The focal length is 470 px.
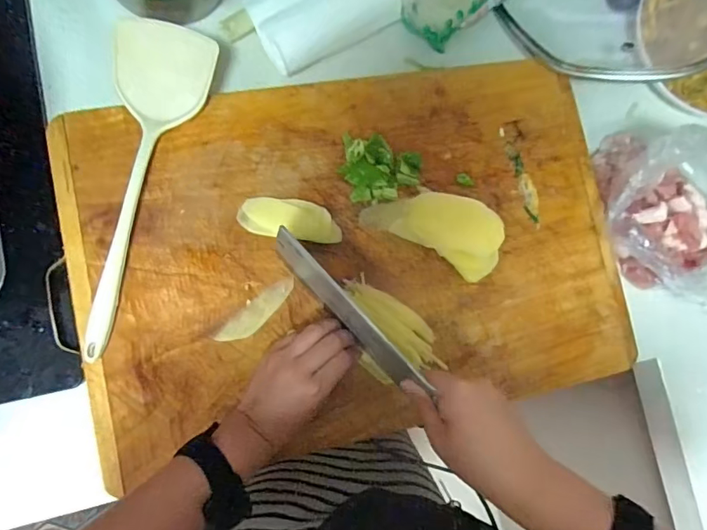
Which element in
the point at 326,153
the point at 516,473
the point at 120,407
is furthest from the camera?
the point at 326,153

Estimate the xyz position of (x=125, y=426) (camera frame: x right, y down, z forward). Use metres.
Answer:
(-0.206, 0.146, 0.424)

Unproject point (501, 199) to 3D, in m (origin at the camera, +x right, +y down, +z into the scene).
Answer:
(0.161, -0.071, 0.509)

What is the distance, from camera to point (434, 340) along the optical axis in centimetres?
47.6

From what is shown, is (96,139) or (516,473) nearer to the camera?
(516,473)

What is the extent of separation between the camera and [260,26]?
49.6 cm

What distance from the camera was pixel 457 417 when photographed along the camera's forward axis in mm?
350

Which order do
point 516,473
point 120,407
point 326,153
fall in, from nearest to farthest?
point 516,473 → point 120,407 → point 326,153

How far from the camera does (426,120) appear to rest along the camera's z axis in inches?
19.99

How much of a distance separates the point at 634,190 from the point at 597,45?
22.4 cm

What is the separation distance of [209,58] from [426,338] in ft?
1.148

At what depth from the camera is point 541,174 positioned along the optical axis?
52.0 cm

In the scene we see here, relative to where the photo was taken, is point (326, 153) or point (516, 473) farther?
point (326, 153)

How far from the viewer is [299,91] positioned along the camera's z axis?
487 millimetres

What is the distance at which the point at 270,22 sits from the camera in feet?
1.633

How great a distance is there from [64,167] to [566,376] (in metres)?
0.552

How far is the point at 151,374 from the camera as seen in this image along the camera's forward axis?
0.434m

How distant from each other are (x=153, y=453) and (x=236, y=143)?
30.5 centimetres

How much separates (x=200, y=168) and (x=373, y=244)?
0.618 ft

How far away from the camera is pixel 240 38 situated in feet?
1.667

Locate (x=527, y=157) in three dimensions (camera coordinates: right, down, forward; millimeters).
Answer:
(192, -119, 520)

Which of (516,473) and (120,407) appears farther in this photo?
(120,407)

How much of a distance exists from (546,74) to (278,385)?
1.465 ft
